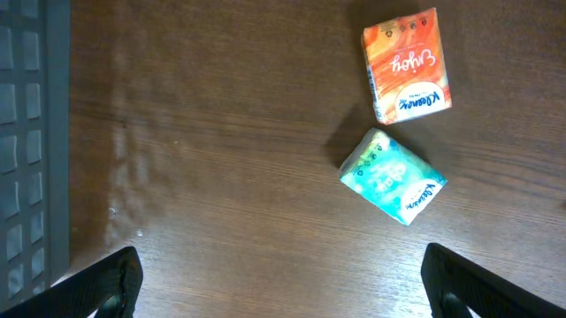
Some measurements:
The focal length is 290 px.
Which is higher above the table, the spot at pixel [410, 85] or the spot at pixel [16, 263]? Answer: It's the spot at pixel [16, 263].
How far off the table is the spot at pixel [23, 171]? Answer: Its height is 66 millimetres.
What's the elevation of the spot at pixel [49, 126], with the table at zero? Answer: Its height is 34 millimetres.
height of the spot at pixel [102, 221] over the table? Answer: It's 0 millimetres up.
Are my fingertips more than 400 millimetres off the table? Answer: Nope.
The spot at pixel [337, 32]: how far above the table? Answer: It's 0 millimetres up.
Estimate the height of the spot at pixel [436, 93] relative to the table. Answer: It's 29 millimetres up.
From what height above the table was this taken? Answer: It's 260 millimetres up.
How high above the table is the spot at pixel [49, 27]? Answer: It's 29 millimetres up.
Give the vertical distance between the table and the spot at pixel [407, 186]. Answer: It's 29 millimetres up.
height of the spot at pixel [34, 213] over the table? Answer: Its height is 56 millimetres.
